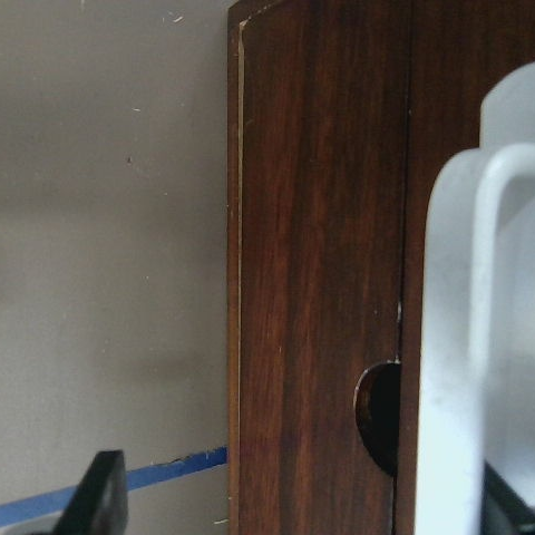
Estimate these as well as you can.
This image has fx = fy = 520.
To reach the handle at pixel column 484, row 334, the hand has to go right.
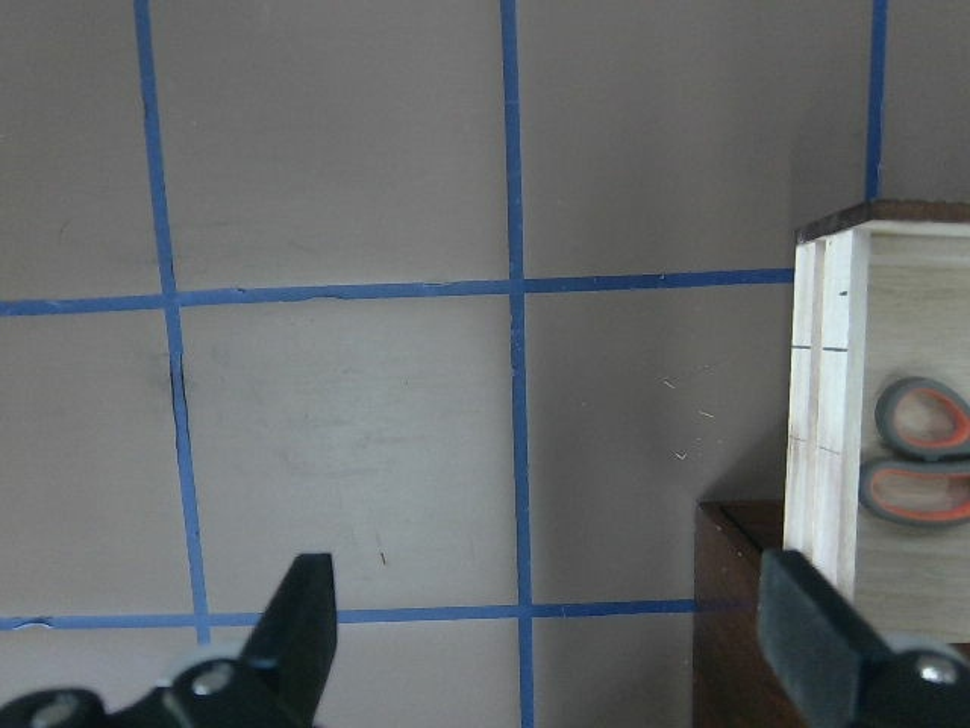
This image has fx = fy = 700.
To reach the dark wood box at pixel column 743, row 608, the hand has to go right.
